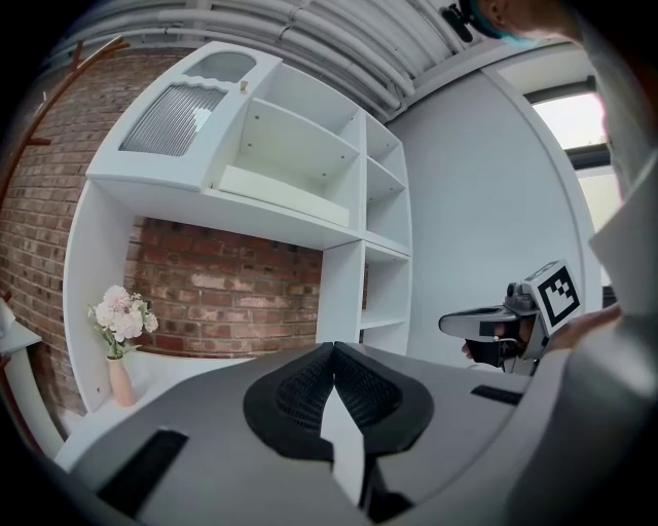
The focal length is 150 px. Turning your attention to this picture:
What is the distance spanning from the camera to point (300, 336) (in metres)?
0.64

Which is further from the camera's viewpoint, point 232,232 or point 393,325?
point 393,325

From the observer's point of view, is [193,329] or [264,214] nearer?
[264,214]

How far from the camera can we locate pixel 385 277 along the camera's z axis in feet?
2.23

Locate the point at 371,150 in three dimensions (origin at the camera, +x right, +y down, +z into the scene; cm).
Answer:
(22.7, -64.3, 75.2)

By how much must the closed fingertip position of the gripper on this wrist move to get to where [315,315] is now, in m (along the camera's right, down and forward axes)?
(-0.082, 0.186, 0.577)

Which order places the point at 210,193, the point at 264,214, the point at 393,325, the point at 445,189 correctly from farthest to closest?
the point at 445,189, the point at 393,325, the point at 264,214, the point at 210,193

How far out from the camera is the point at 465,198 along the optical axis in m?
0.69

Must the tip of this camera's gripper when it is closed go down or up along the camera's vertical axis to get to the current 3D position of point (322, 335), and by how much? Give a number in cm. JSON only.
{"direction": "down", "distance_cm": 21.5}

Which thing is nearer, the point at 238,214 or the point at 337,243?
the point at 238,214

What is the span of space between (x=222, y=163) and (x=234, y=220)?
0.490 ft

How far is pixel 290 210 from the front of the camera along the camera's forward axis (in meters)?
0.33

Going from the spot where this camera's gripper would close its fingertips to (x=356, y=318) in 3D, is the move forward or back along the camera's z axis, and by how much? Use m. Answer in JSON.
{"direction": "forward", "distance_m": 0.311}

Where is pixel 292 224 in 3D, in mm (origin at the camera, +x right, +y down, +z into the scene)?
(-97, -98, 375)

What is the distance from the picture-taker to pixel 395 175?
68.6 cm

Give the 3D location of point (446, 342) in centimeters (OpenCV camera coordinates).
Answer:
(63.3, 43.5, 68.5)

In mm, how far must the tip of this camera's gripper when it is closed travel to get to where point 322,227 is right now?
312

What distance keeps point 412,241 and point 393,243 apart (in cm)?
52.9

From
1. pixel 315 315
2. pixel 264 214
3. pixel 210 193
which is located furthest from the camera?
pixel 315 315

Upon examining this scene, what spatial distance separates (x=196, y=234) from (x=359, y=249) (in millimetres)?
558

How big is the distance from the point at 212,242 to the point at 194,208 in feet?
0.74

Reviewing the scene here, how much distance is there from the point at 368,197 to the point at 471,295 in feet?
2.44

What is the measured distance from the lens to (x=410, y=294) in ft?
1.91

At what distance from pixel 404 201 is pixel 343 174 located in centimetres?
30.0

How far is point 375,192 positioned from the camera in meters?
0.70

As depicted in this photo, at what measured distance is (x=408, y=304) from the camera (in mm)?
570

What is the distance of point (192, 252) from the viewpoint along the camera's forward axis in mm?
434
